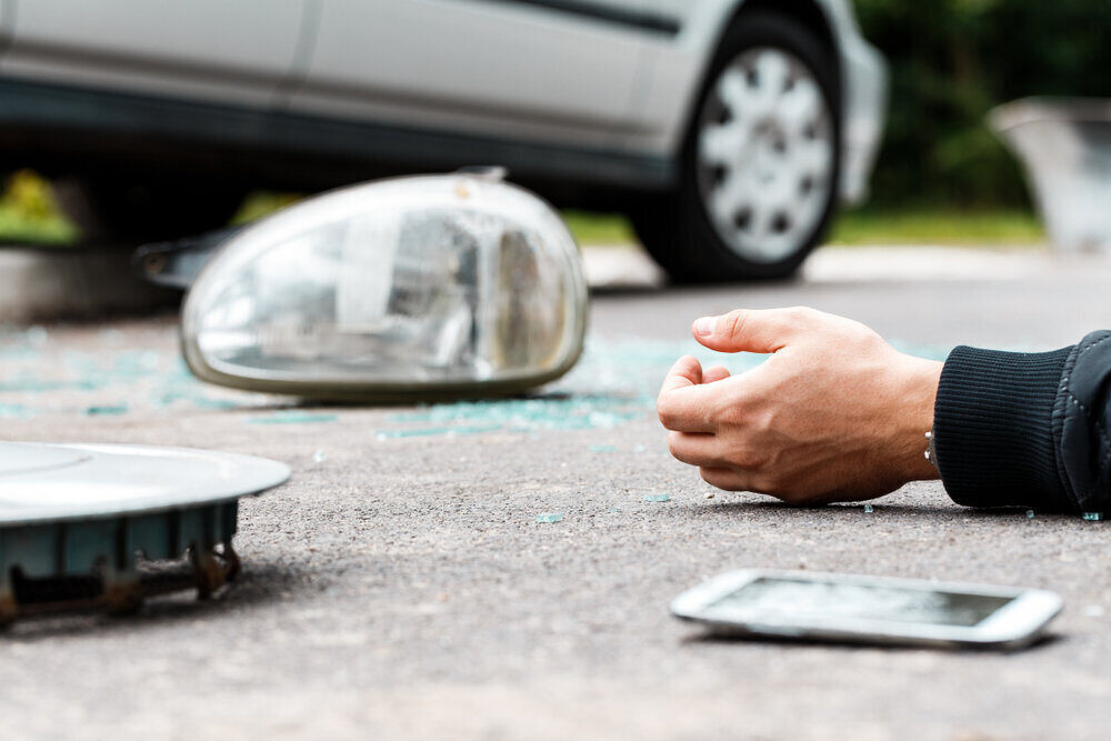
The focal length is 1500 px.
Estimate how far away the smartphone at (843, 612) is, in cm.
105.0
